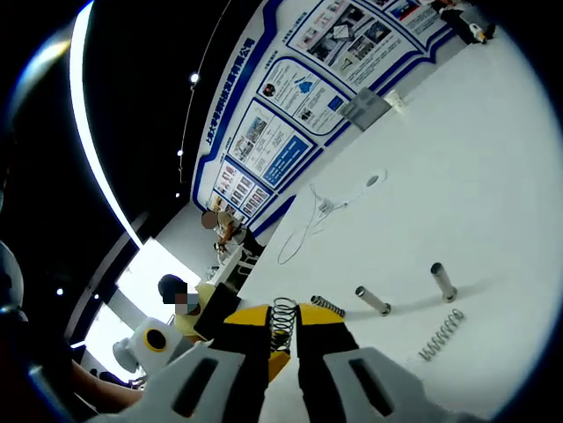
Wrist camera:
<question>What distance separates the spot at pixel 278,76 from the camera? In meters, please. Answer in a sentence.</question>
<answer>The depth of the spot at pixel 278,76 is 1.72m.</answer>
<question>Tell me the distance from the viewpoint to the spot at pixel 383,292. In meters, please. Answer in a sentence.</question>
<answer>The range from the camera to the spot at pixel 383,292 is 0.20m.</answer>
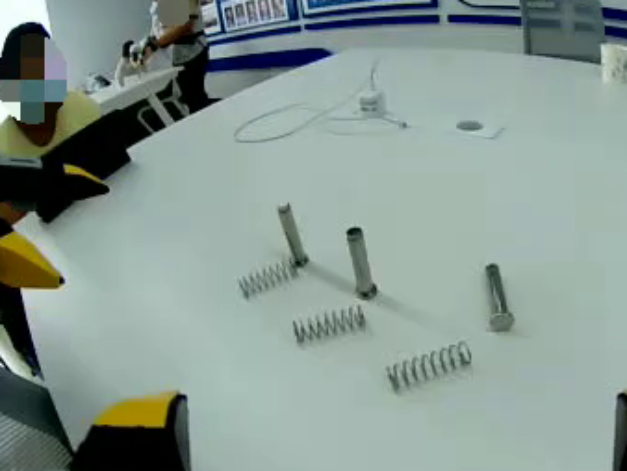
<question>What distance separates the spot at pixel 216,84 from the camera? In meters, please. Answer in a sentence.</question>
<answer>The depth of the spot at pixel 216,84 is 4.20m.</answer>
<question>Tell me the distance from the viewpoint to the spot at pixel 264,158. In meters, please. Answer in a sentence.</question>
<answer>The range from the camera to the spot at pixel 264,158 is 0.57m.</answer>
